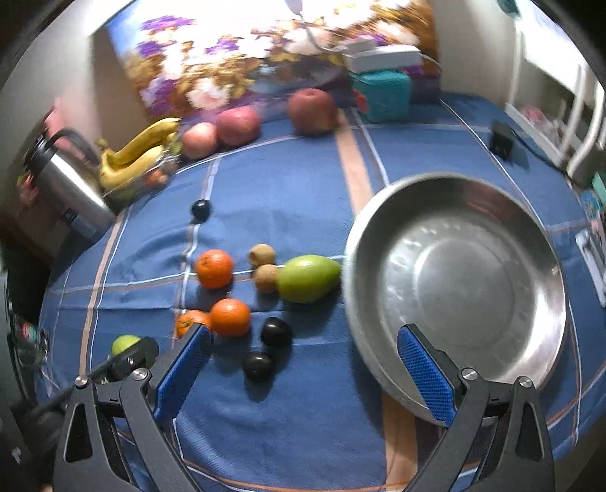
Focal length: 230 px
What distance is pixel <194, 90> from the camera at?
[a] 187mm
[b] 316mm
b
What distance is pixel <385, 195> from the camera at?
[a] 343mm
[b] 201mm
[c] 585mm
b
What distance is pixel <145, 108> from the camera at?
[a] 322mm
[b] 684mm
a
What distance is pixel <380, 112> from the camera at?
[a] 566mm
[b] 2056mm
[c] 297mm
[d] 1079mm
c
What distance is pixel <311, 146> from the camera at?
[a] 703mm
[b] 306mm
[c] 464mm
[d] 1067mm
b
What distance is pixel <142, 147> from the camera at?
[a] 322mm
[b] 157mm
a
